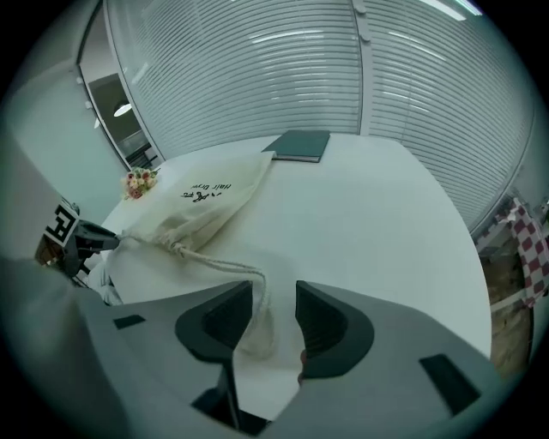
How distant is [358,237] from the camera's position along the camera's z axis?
13.6 cm

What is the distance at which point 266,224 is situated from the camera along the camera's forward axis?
6.72 inches

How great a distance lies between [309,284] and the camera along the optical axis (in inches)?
3.77

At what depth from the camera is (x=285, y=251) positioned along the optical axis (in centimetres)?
14.2

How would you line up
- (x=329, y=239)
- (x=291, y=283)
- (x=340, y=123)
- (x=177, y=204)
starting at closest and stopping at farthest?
1. (x=291, y=283)
2. (x=329, y=239)
3. (x=177, y=204)
4. (x=340, y=123)

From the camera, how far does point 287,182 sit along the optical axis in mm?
224

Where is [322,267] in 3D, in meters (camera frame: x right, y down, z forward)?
(0.049, 0.051, 0.123)

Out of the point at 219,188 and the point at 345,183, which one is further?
the point at 219,188

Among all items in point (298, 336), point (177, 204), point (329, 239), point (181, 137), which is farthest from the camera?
point (181, 137)

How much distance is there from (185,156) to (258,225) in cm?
66.2

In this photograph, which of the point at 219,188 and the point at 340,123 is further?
the point at 340,123

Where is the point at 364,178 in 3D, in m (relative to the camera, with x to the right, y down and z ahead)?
(0.165, -0.073, 0.201)

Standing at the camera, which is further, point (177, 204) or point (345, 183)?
point (177, 204)

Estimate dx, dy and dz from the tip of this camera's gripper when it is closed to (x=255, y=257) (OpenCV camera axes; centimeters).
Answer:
(-1.5, -0.9, 3.6)

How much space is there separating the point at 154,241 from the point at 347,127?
22.77 inches

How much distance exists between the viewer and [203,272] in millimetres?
138

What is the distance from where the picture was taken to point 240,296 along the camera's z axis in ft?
0.28

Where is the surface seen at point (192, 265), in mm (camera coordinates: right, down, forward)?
(-105, 60, 145)

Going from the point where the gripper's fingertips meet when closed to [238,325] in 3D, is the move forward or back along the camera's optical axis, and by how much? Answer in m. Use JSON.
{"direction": "back", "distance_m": 0.029}

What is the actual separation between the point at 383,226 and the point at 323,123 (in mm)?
405

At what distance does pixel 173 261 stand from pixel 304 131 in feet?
1.60

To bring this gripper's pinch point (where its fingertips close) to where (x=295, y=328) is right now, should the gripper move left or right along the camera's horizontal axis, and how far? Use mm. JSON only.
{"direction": "right", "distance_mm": 25}

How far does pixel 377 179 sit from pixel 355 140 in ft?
0.73

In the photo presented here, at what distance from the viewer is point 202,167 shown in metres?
0.33

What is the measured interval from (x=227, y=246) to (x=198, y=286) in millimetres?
62

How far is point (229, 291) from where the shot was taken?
82mm

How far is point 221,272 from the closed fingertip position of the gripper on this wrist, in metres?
0.06
